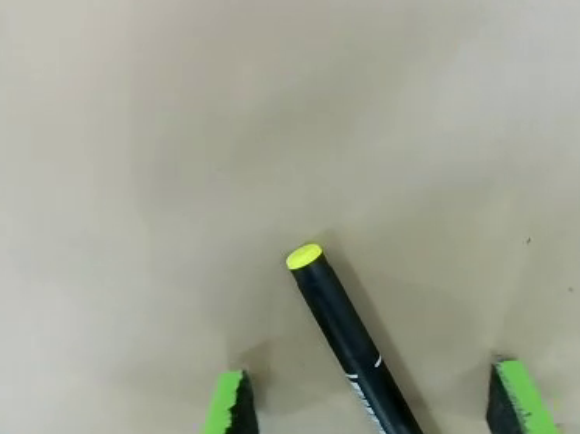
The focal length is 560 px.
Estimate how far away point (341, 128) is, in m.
0.129
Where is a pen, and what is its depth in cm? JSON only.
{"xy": [372, 406], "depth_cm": 14.3}
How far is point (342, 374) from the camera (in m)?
0.151
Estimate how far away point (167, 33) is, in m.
0.124
